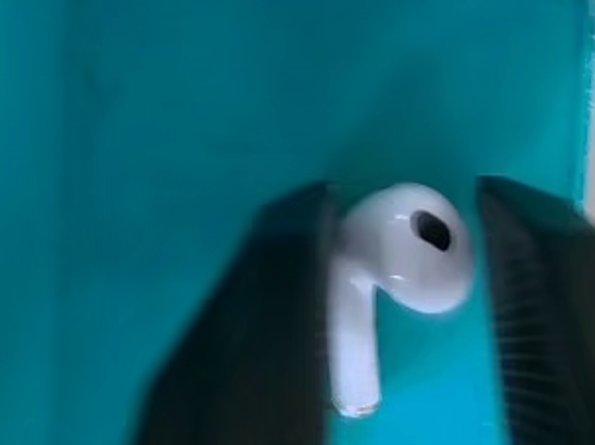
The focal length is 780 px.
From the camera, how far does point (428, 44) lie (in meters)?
0.103

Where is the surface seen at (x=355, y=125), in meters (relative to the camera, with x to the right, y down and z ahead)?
(0.008, -0.013, 0.104)

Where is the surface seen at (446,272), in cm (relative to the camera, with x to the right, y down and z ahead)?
(1.8, 0.6, 9.4)

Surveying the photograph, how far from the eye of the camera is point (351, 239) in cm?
9.6

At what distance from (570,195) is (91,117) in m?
0.067

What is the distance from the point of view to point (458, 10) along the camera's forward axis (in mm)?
103

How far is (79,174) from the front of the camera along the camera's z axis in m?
0.102

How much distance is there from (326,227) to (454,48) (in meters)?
0.038

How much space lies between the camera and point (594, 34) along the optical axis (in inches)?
4.19

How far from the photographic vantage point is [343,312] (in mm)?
100

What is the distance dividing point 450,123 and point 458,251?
21mm

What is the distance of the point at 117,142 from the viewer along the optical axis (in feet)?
0.334

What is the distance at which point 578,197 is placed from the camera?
110 millimetres

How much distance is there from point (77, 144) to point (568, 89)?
6.8 centimetres

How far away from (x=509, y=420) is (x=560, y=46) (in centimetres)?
5.3

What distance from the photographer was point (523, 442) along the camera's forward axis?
0.080 m

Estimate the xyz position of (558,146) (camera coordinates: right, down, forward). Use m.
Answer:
(0.038, -0.011, 0.108)

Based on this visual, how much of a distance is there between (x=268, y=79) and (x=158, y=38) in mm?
15
